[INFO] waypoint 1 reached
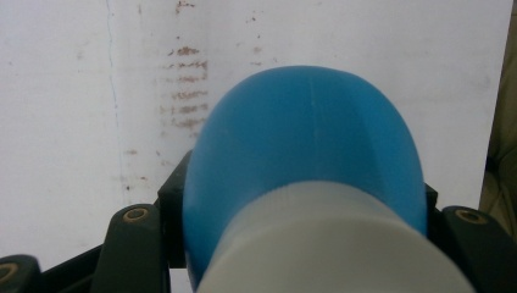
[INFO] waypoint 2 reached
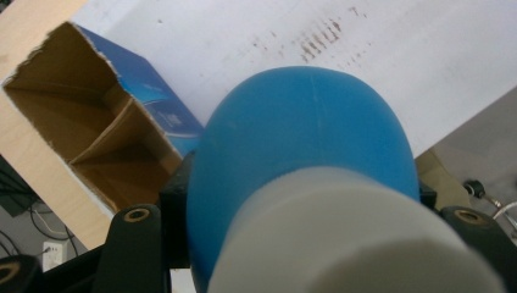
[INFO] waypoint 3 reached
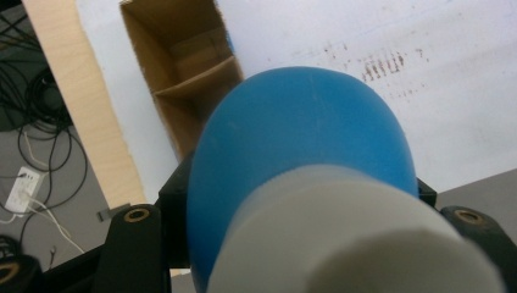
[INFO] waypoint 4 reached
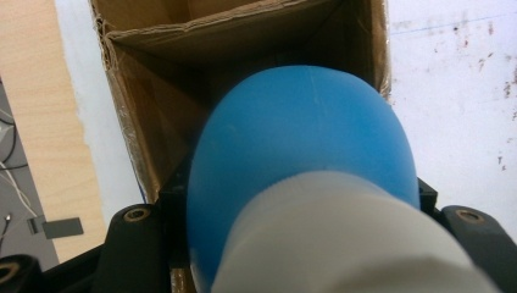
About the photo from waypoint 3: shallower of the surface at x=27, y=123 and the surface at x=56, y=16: the surface at x=56, y=16
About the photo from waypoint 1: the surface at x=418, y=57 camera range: 20.6 centimeters
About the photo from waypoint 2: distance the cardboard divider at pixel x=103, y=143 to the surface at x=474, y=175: 128.7 centimeters
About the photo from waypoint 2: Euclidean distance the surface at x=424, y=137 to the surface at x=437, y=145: 75.0 centimeters
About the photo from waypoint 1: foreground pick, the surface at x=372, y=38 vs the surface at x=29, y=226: the surface at x=372, y=38
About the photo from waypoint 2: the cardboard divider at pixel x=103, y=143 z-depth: 28.6 centimeters
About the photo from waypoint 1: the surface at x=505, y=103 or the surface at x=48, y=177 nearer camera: the surface at x=48, y=177
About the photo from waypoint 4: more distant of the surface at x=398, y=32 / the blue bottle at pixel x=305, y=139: the surface at x=398, y=32
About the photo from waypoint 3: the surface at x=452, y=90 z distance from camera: 44.9 centimeters
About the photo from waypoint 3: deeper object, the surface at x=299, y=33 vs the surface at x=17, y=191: the surface at x=17, y=191
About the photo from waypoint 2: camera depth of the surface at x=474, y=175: 104.6 centimeters
